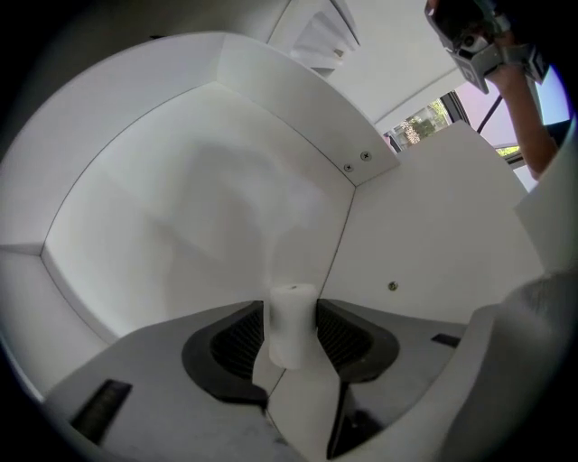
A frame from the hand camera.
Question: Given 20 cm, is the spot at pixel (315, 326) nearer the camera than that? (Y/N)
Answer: Y

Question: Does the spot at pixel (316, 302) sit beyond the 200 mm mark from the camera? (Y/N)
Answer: N

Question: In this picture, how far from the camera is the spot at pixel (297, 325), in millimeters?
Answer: 85 mm

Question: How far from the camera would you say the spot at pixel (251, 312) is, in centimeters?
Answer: 7.2 cm

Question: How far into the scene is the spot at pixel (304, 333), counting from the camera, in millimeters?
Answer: 86 mm

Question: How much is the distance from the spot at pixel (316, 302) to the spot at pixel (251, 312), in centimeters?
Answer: 4.8 cm

